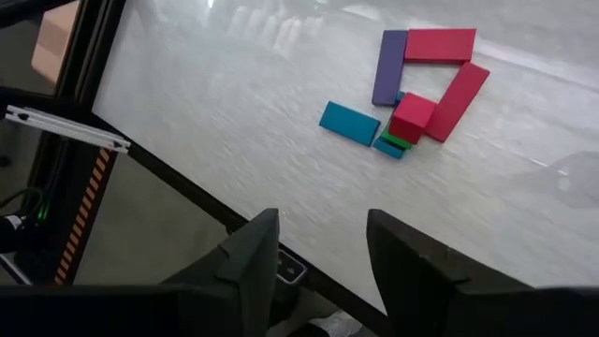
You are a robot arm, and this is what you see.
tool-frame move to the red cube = right: 8 centimeters / up: 1 centimeter / forward: 17 centimeters
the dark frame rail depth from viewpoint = 43 centimeters
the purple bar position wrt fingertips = right: 8 centimeters / up: 4 centimeters / forward: 23 centimeters
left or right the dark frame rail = left
